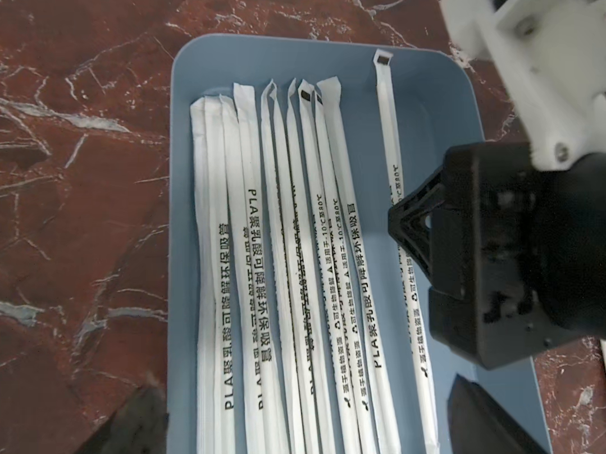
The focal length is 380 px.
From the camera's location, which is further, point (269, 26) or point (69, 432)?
point (269, 26)

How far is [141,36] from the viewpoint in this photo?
23.5 cm

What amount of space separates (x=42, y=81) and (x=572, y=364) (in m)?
0.373

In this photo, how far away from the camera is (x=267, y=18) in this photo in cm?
25.7

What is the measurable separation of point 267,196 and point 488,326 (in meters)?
0.139

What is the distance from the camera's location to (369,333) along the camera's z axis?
227 millimetres

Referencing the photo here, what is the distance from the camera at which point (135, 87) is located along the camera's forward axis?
22.8 cm

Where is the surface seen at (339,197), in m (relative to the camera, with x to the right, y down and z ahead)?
(0.024, -0.019, 0.241)

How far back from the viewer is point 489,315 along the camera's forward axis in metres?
0.126

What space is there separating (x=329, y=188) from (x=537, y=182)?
12.5 centimetres

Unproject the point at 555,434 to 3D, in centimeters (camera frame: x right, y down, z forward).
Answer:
(15.6, 11.9, 24.7)

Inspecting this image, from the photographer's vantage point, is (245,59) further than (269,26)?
No

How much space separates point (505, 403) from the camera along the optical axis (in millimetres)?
225

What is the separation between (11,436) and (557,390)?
0.998 feet

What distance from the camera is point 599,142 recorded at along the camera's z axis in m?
0.128

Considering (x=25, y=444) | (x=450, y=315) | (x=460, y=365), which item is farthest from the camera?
(x=460, y=365)

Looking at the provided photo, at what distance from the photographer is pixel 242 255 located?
215mm

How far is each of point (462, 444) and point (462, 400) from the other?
10 millimetres

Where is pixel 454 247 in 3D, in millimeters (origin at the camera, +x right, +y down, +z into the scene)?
(52, 6, 132)

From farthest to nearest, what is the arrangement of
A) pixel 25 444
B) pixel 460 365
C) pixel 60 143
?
pixel 460 365, pixel 60 143, pixel 25 444

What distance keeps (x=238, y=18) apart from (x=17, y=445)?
255mm

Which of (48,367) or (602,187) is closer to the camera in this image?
(602,187)

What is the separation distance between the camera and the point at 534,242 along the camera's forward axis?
0.128 metres
